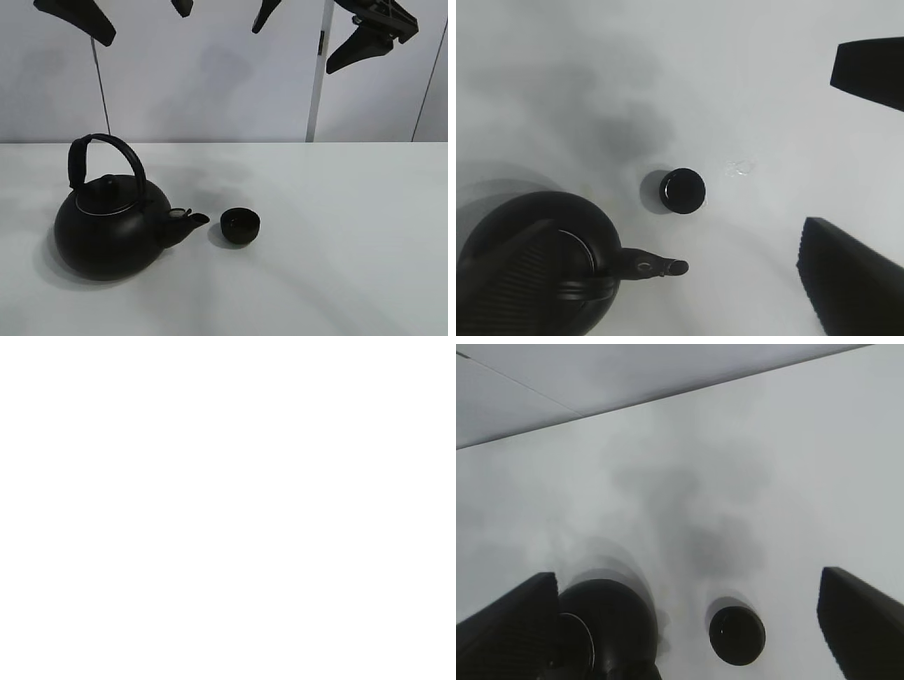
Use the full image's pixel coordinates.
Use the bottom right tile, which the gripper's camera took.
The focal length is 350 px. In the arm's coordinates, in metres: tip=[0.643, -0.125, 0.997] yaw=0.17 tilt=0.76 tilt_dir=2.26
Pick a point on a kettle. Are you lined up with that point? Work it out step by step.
Kettle: pixel (606, 630)
Where the gripper would land if lowered straight down: (782, 596)
Error right in the image ≈ -0.147 m
Error up in the image ≈ -0.030 m
Image right, in the arm's axes = (cos(yaw), sin(yaw)) = (cos(0.17), sin(0.17)) = (0.986, 0.169)
Image up, in the arm's axes = (-sin(yaw), cos(yaw)) = (-0.169, 0.986)
Move = error right × image right + error up × image up = -0.147 × (0.986, 0.169) + (-0.030) × (-0.169, 0.986) = (-0.140, -0.054) m
Target = tip + move = (0.643, -0.125) + (-0.140, -0.054) = (0.503, -0.179) m
Length of the move = √((-0.140)² + (-0.054)²) = 0.150 m
Lined up (within 0.02 m)? 0.150 ≥ 0.02, so no
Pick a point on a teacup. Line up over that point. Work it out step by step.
Teacup: pixel (737, 634)
Where the gripper would land if lowered straight down: (782, 596)
Error right in the image ≈ -0.042 m
Error up in the image ≈ -0.034 m
Image right, in the arm's axes = (cos(yaw), sin(yaw)) = (cos(0.17), sin(0.17)) = (0.986, 0.169)
Image up, in the arm's axes = (-sin(yaw), cos(yaw)) = (-0.169, 0.986)
Move = error right × image right + error up × image up = -0.042 × (0.986, 0.169) + (-0.034) × (-0.169, 0.986) = (-0.036, -0.041) m
Target = tip + move = (0.643, -0.125) + (-0.036, -0.041) = (0.607, -0.166) m
Length of the move = √((-0.036)² + (-0.041)²) = 0.055 m
Lined up already (within 0.02 m)? 0.055 ≥ 0.02, so no
